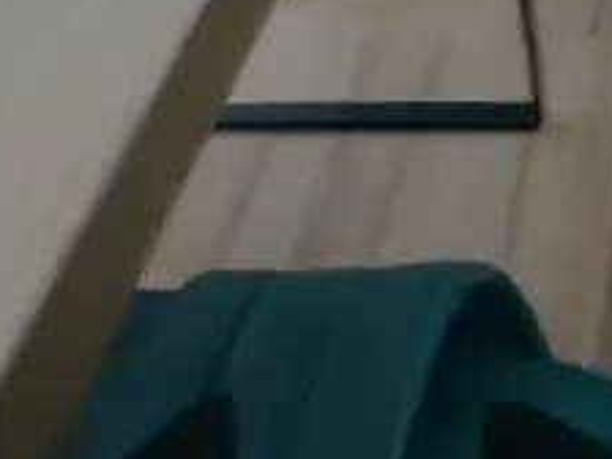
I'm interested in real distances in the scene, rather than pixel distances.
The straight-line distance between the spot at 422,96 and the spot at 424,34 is 1.2 inches.
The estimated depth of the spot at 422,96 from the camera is 11.2 inches.
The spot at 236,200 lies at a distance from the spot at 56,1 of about 6.9 inches.
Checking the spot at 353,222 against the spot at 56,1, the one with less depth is the spot at 56,1.
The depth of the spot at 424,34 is 12.0 inches.
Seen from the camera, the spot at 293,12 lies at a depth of 13.2 inches.
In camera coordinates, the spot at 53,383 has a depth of 3.0 inches.
